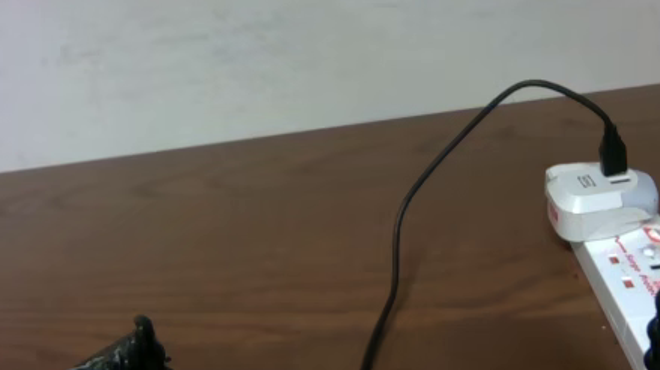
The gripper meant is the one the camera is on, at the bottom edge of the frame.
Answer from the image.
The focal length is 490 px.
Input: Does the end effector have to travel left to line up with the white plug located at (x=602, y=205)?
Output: No
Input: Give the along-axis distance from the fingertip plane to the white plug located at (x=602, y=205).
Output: 21.4 cm
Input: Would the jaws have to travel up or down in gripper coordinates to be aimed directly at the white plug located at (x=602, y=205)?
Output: Down
